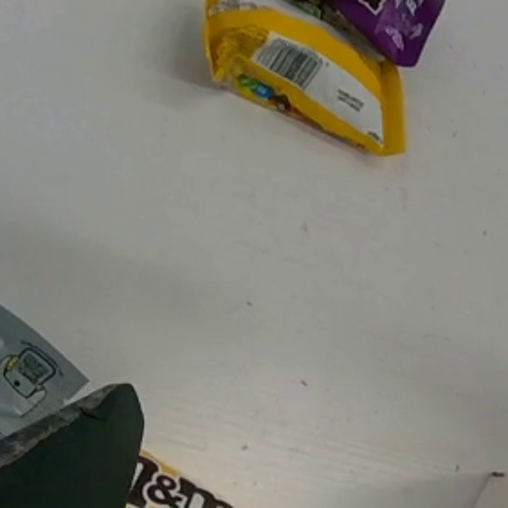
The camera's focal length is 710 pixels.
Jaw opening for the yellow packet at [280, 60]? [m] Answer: 0.047 m
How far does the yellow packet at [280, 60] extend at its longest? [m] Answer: 0.117 m
